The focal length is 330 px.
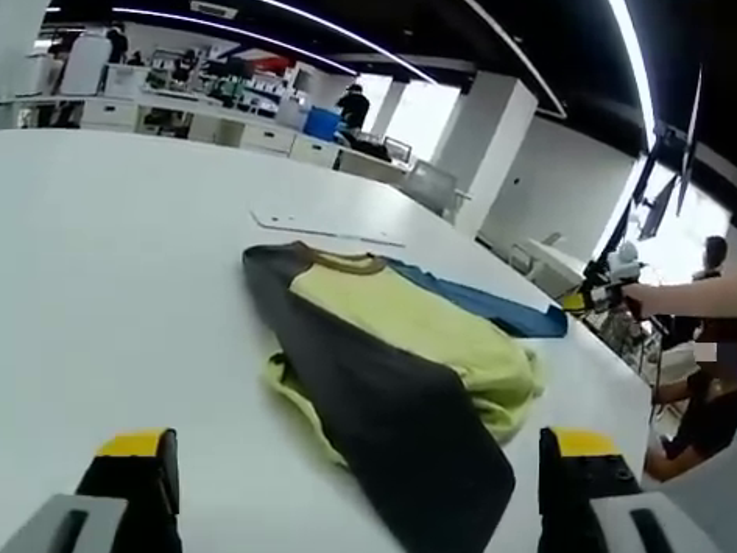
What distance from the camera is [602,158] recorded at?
12.571ft

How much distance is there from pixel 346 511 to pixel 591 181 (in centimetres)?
536.6

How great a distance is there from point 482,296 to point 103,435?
54.7 cm

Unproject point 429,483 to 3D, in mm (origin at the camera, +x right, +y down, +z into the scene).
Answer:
(37, 122, 164)

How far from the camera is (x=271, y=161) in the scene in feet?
2.879

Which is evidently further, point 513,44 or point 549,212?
point 549,212

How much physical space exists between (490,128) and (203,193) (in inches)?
173.55

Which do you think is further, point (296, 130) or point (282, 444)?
point (296, 130)

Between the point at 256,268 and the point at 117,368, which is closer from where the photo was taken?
the point at 117,368

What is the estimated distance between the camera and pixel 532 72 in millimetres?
3214

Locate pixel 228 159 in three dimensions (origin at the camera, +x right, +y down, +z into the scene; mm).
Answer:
(-342, -293, 725)

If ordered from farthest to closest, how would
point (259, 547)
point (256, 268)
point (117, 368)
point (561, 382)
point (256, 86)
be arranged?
1. point (256, 86)
2. point (561, 382)
3. point (256, 268)
4. point (117, 368)
5. point (259, 547)

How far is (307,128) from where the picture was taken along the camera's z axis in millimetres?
2483

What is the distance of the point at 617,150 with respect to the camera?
3622mm

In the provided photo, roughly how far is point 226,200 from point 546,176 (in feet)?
17.277

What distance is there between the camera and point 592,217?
13.080 feet

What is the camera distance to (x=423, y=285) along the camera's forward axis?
0.463 meters

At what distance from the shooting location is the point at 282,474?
0.494 ft

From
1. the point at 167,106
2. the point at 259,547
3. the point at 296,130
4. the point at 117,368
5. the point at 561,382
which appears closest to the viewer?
the point at 259,547

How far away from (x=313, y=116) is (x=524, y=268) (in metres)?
2.350

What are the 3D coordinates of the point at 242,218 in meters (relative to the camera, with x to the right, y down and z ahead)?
(-0.177, -0.083, 0.437)

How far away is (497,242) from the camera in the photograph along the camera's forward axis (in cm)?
508.5

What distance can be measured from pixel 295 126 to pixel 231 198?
242.1cm
